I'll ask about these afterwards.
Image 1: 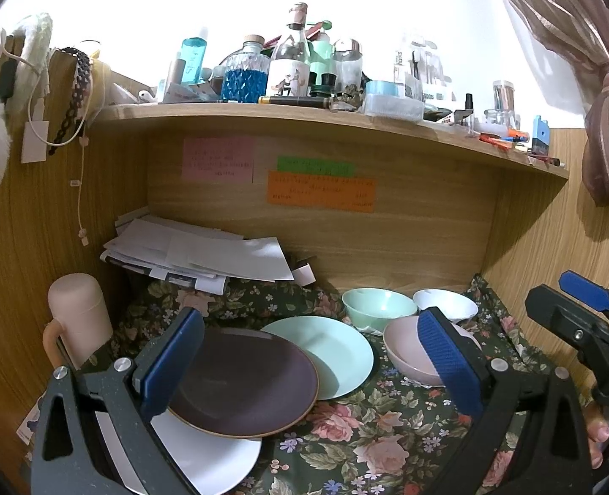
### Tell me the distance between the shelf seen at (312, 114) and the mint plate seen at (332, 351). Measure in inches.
Around 13.3 inches, point to point.

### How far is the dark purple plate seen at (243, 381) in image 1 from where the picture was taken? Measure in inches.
11.7 inches or so.

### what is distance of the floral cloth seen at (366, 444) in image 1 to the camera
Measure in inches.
The floral cloth seen at (366, 444) in image 1 sits about 8.6 inches away.

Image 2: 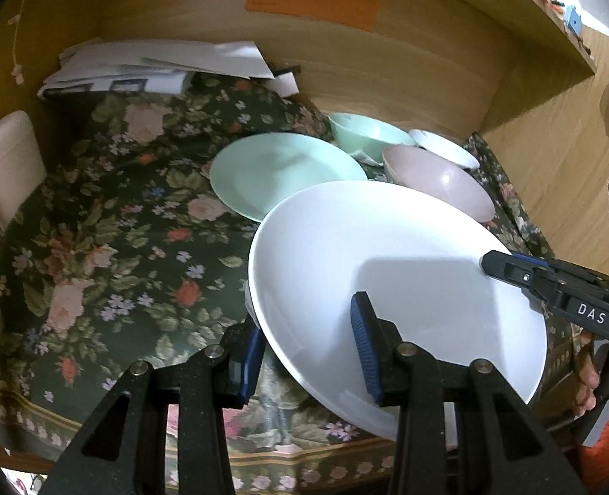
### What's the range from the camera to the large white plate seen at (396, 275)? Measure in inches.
Roughly 6.0 inches from the viewpoint.

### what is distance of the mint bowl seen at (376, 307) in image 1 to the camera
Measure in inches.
Roughly 20.5 inches from the viewpoint.

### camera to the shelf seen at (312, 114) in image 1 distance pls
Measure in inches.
Close to 9.5 inches.

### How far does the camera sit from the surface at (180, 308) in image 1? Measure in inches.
Close to 14.4 inches.

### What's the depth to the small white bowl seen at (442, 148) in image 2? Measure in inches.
It's about 17.4 inches away.

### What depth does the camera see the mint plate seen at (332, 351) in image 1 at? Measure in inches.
Somewhere near 15.2 inches.

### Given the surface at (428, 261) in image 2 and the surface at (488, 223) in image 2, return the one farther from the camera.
The surface at (488, 223) in image 2 is farther.

